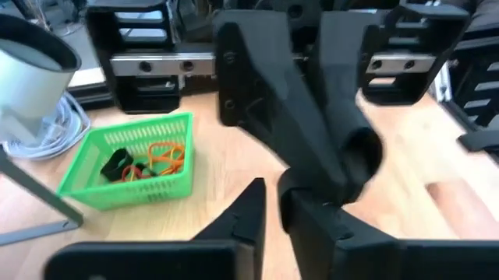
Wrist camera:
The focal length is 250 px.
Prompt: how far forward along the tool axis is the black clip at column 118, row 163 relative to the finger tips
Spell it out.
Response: Twenty-three centimetres.

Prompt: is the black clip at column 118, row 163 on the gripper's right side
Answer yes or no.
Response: No.

